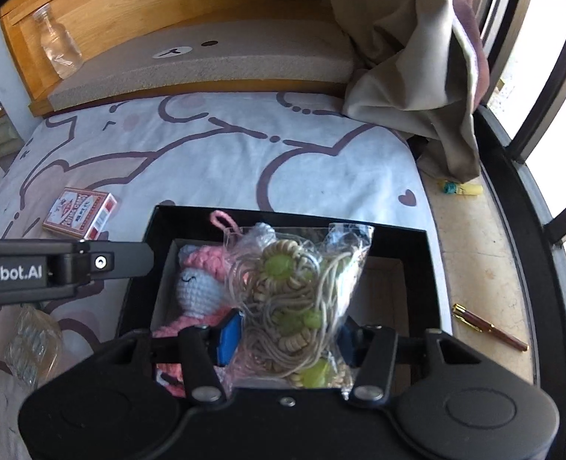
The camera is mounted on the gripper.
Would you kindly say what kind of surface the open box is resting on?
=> A bed with a patterned sheet.
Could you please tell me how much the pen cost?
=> Sorry, the photo can't show that.
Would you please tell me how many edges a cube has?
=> A cube has twelve edges.
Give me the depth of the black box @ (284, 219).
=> 19.0 centimeters
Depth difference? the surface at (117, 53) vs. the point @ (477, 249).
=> 7.9 centimeters
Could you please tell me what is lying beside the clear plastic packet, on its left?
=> A pink and grey crocheted doll is lying to the left of the packet.
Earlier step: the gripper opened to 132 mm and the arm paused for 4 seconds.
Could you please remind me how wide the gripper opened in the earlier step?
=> The gripper opened to 132 mm.
